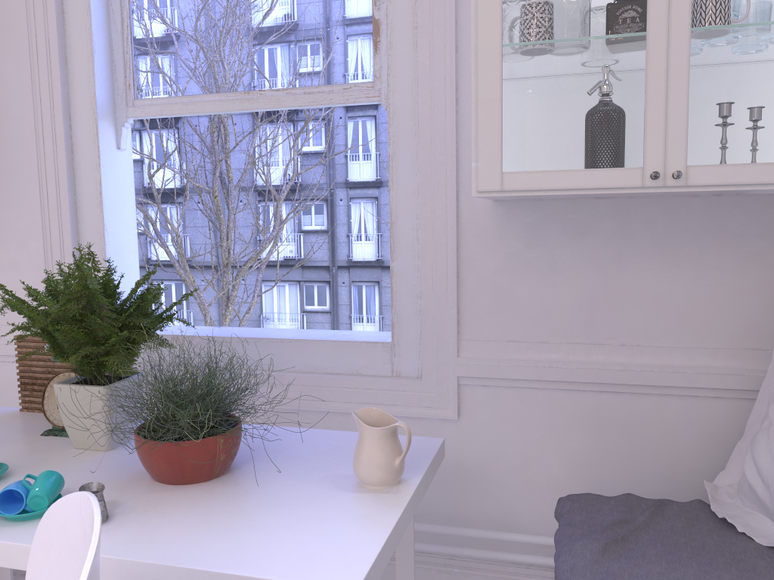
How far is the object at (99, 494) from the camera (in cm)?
129.2
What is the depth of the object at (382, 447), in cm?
145.5
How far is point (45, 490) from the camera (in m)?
1.305
